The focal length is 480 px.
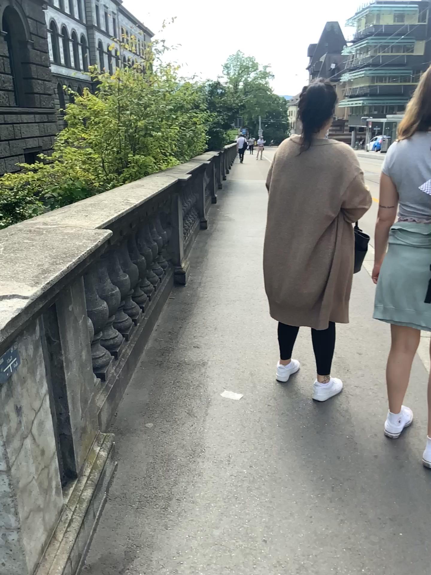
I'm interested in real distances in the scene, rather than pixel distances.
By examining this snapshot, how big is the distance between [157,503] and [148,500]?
0.04 meters

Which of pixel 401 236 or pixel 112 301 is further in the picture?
pixel 112 301

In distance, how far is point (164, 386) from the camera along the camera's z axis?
2807 millimetres

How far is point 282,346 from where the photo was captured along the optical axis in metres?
2.71

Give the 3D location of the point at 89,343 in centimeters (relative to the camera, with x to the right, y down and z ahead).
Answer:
(-64, 32, 245)

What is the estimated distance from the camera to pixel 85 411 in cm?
198

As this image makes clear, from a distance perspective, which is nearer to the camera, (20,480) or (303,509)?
(20,480)

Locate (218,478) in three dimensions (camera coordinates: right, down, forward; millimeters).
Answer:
(14, 852, 2064)

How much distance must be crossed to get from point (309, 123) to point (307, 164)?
19 centimetres

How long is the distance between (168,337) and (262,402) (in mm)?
1078

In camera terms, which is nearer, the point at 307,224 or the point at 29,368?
the point at 29,368

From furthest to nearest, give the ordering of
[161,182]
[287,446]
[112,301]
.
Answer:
1. [161,182]
2. [112,301]
3. [287,446]

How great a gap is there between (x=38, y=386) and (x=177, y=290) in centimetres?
316

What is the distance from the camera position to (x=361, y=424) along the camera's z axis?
247 cm

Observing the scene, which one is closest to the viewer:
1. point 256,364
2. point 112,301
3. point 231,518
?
point 231,518

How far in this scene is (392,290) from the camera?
2082 mm

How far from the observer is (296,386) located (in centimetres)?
281

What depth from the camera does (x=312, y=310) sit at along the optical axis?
2.57 meters

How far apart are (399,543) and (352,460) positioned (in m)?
0.47

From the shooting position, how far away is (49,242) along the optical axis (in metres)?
1.58

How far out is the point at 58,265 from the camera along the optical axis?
1362 millimetres

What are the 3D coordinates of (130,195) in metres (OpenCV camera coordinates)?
(-0.51, -0.52, 2.91)

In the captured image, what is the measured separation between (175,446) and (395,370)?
117cm
